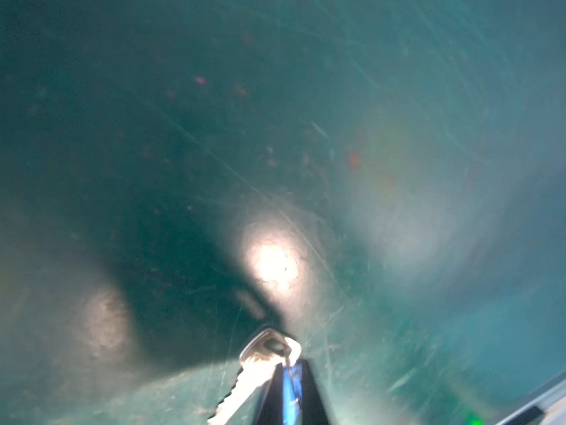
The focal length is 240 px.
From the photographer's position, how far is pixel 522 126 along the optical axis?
0.111m

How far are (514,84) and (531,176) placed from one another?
0.175 feet

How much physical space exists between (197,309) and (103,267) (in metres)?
0.031

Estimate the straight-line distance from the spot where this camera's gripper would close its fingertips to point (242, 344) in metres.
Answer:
0.021

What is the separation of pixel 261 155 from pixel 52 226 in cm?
5.7

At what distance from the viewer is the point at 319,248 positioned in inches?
3.64

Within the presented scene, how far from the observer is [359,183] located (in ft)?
0.296

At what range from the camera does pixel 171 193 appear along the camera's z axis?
0.070 metres

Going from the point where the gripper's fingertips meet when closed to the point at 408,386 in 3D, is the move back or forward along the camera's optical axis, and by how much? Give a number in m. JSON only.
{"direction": "forward", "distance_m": 0.061}

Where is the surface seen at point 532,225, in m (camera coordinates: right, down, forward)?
(0.153, 0.007, 0.140)

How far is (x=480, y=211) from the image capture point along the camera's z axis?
4.70 inches

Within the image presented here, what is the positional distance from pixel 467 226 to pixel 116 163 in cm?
15.1

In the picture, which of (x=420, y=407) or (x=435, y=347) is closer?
(x=435, y=347)

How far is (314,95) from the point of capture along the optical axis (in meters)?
0.076

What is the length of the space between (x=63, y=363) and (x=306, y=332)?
85 millimetres

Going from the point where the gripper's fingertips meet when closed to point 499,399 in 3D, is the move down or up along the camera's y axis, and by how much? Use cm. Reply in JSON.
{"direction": "down", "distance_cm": 12.2}

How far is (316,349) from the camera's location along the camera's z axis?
0.356 ft

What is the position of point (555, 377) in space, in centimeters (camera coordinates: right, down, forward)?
(34.1, 19.0, 26.7)

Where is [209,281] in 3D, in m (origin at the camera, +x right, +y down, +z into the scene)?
(-0.025, 0.023, 0.081)

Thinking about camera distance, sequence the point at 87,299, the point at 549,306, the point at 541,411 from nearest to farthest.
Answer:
the point at 87,299, the point at 549,306, the point at 541,411

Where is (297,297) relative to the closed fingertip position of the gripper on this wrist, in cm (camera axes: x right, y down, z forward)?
(0.4, -2.6, 0.7)

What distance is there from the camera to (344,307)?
10.7 cm

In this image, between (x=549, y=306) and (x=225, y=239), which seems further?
(x=549, y=306)

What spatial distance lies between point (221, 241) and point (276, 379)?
47 millimetres

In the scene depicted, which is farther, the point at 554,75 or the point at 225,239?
the point at 554,75

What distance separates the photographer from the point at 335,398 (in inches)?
4.94

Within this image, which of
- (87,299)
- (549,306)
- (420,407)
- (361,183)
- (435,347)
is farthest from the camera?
(549,306)
